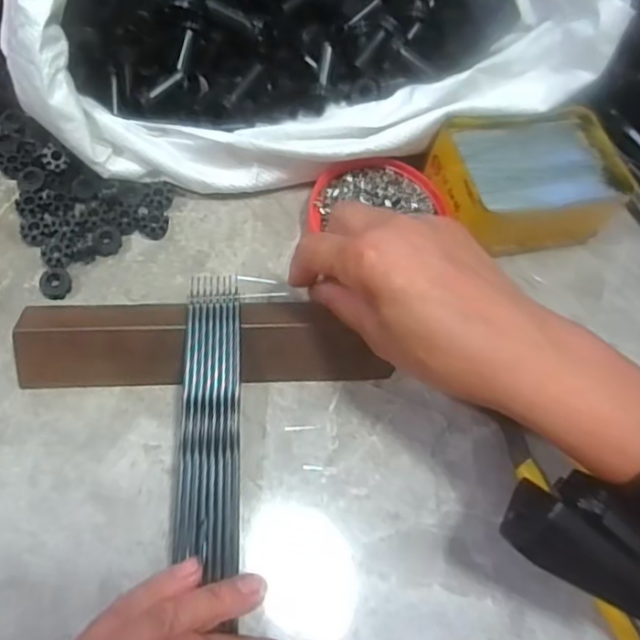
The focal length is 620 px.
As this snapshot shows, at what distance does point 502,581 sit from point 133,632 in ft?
0.629

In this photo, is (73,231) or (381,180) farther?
(381,180)

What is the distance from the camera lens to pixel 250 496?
35.9cm

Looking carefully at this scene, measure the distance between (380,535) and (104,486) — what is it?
0.494 feet

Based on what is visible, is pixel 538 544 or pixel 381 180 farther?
pixel 381 180

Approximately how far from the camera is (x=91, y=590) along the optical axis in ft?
1.084

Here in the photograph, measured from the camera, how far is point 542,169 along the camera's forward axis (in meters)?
0.433

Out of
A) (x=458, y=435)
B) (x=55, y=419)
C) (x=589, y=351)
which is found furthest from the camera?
(x=458, y=435)

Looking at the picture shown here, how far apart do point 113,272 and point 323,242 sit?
0.494 ft

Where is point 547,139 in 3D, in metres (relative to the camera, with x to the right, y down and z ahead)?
(0.154, -0.125, 0.437)

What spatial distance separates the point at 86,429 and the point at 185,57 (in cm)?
24.9

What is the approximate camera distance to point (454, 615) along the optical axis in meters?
0.362

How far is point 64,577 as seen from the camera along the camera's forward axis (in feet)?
1.082

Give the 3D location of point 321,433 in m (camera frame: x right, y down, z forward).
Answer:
(-0.002, 0.063, 0.381)

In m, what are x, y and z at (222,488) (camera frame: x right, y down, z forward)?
(-0.053, 0.086, 0.345)

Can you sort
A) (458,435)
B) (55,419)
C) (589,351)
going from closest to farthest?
(589,351), (55,419), (458,435)

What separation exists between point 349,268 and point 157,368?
13.2cm

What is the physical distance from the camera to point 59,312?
365 mm

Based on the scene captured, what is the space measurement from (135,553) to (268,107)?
0.907 feet

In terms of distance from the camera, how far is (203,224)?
0.414 metres

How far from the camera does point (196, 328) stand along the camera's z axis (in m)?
0.357

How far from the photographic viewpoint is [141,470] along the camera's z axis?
1.161ft

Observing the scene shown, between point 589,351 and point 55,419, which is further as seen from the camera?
point 55,419
